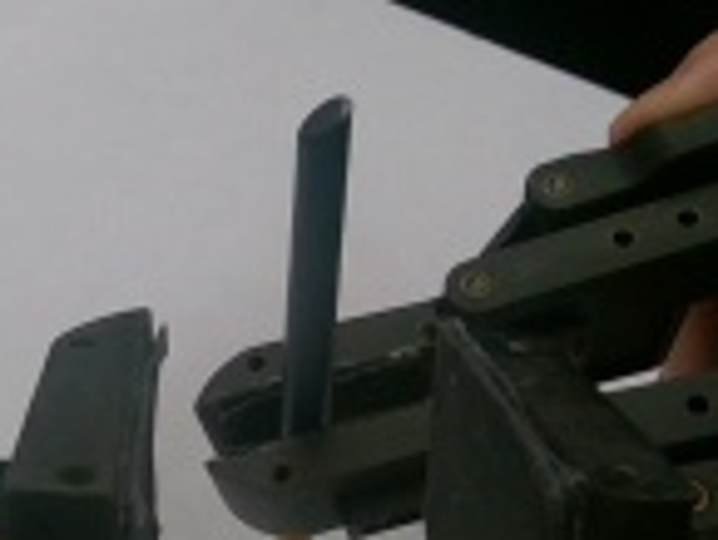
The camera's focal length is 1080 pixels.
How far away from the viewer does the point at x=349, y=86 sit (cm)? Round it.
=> 47 centimeters.
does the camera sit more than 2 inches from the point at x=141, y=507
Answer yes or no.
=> Yes.
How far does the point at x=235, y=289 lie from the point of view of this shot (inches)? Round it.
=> 13 inches.
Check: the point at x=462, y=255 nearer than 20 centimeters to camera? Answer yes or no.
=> No.
